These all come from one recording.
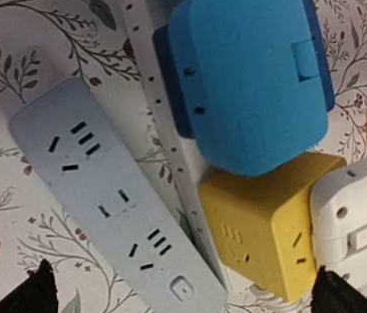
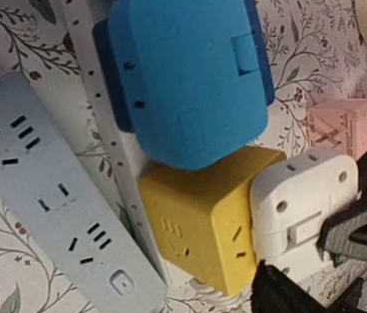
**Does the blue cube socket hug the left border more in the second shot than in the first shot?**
Yes

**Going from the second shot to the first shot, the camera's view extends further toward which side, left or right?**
Left

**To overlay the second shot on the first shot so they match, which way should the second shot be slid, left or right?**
Right

